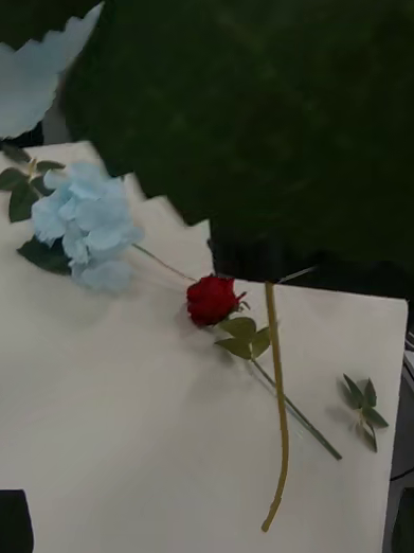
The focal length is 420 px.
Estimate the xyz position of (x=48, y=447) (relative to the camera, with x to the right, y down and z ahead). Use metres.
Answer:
(-0.139, 0.150, 0.359)

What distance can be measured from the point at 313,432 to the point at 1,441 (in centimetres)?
38.9

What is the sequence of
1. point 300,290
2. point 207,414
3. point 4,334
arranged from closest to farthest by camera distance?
point 4,334 → point 207,414 → point 300,290

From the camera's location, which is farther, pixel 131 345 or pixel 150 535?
pixel 131 345

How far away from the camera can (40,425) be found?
1.208 ft

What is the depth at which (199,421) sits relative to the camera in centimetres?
46.5

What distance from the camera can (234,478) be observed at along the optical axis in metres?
0.439

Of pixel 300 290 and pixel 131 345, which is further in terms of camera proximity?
pixel 300 290

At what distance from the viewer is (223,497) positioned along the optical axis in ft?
1.364

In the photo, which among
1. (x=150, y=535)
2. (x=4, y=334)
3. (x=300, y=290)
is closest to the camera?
(x=150, y=535)

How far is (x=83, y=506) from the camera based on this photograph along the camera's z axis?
1.117ft

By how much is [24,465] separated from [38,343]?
0.406 feet

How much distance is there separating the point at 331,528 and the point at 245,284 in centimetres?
38.0

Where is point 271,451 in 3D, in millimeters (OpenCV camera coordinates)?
(78, 213, 492)

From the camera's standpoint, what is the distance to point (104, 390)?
0.427 meters

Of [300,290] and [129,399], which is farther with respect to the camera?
[300,290]

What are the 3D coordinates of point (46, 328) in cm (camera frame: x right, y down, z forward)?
(-17.0, 5.6, 44.0)

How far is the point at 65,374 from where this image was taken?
0.415 m

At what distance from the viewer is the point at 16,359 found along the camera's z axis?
1.307ft

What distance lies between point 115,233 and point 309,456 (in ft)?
1.207

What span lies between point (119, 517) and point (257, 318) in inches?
14.95

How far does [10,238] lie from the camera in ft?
1.629

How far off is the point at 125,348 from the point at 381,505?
39.8 centimetres
